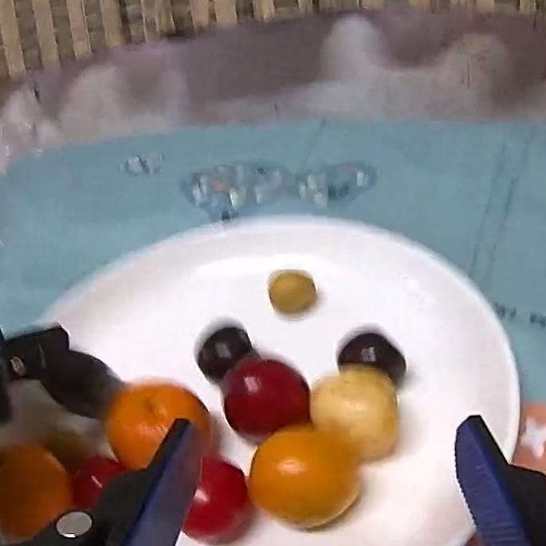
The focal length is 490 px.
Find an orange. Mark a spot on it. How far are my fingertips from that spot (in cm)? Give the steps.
Where the fingertips would meet: at (335, 436), depth ≈ 12.9 cm
Orange: at (304, 473), depth ≈ 16.8 cm
Ahead = object depth - fingertip depth = 16.8 - 12.9 = 3.9 cm
Right of the fingertips ≈ -1.1 cm
Down from the fingertips ≈ 2.5 cm
Straight-line distance = √(ahead² + right² + down²) = √(3.9² + (-1.1)² + 2.5²) = 4.8 cm
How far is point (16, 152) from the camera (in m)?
1.02
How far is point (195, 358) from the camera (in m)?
0.24
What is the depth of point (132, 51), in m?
0.93
